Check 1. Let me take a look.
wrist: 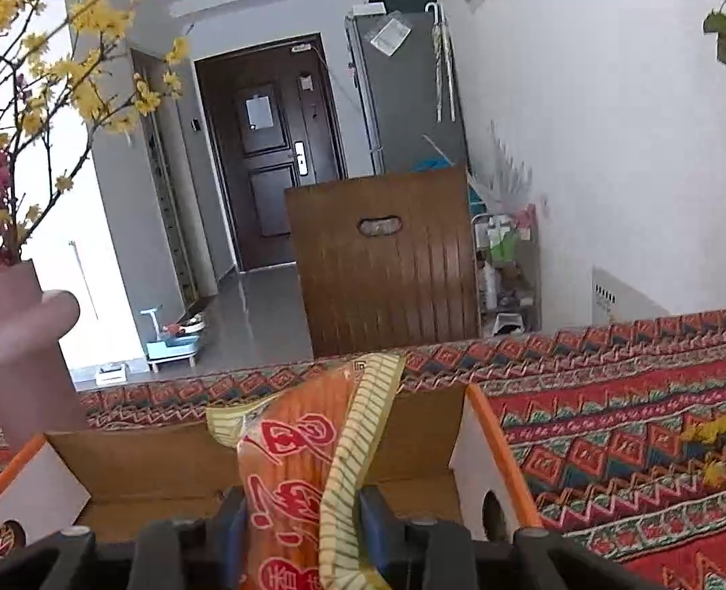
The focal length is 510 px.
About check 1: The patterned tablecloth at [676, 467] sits 30 cm from the camera.
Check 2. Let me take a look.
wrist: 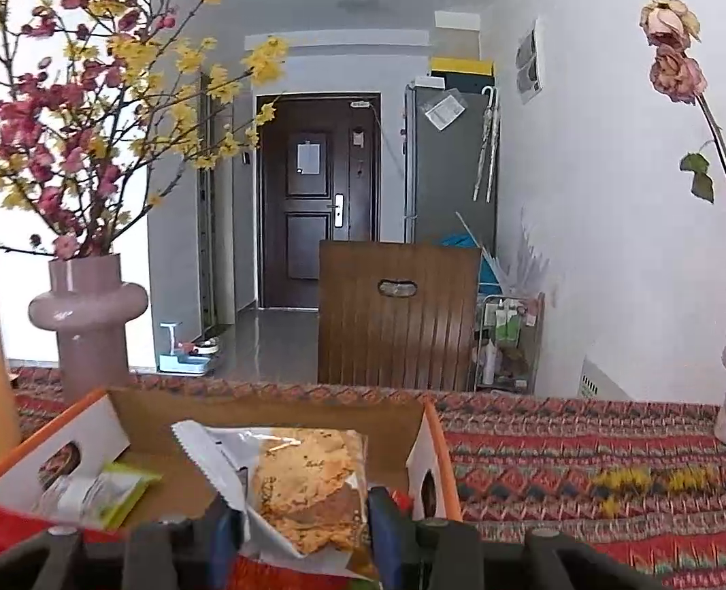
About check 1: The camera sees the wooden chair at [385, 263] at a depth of 108 cm.
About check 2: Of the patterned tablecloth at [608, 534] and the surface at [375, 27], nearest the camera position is the patterned tablecloth at [608, 534].
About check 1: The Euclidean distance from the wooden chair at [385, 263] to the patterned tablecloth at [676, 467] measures 82 cm.
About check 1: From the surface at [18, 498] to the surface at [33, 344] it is 14 cm.
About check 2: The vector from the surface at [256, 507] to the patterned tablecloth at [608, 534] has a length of 37 cm.
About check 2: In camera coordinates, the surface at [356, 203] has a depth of 479 cm.
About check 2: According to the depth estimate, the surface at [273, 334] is 393 cm from the camera.
